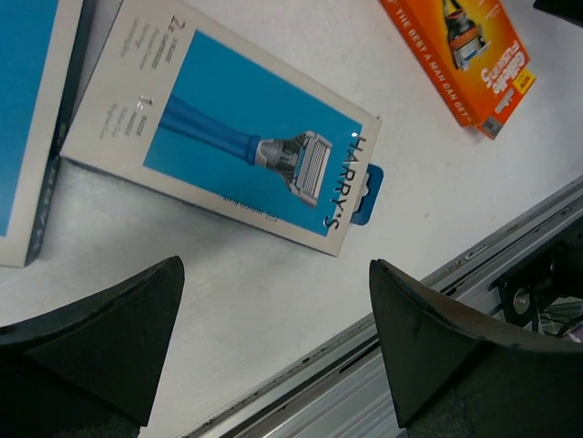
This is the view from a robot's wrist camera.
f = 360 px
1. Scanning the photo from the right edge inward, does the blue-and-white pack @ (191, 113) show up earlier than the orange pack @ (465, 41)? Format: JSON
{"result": "no"}
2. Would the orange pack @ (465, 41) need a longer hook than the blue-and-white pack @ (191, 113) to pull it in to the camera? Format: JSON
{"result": "yes"}
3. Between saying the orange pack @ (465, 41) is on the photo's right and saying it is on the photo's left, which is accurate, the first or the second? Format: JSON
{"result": "the first"}
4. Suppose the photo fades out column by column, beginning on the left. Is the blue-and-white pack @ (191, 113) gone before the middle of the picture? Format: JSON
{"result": "yes"}
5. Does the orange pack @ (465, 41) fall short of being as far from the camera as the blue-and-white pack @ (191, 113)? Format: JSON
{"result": "no"}
